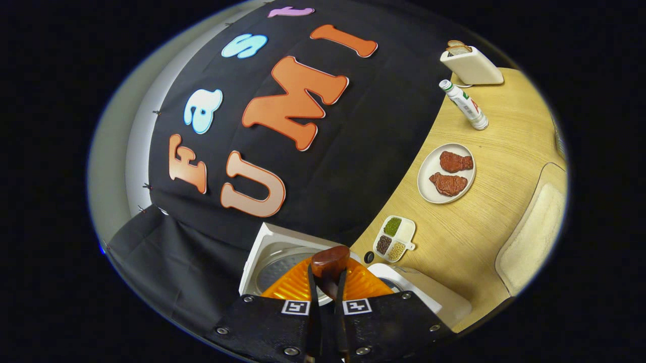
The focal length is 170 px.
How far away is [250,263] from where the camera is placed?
0.225m

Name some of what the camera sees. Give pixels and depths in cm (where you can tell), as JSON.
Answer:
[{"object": "dark wooden spoon", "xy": [330, 261], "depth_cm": 10.4}, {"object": "pale board", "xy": [535, 237]}, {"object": "white rice cooker", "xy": [427, 295]}, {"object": "wooden table", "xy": [480, 222]}, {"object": "toaster", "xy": [472, 63]}]

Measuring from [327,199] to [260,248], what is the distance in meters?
0.498

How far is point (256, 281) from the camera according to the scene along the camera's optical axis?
0.235m

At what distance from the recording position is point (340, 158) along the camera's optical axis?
0.623 m

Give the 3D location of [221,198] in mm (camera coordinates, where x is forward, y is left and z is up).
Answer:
(687, 518, -80)

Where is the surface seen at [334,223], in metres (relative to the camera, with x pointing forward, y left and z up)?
(0.770, -0.043, -0.215)

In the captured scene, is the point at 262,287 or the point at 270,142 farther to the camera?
the point at 270,142

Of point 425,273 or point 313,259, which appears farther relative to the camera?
point 425,273

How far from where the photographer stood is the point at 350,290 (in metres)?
0.082

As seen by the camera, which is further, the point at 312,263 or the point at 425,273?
the point at 425,273

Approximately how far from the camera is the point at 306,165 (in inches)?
24.79

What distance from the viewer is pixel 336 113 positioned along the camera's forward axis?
545mm

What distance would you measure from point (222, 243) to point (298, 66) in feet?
3.571

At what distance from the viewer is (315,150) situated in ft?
1.988

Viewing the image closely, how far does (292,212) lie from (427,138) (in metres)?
0.698

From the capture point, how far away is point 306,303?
0.209 ft

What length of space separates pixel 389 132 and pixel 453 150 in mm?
276
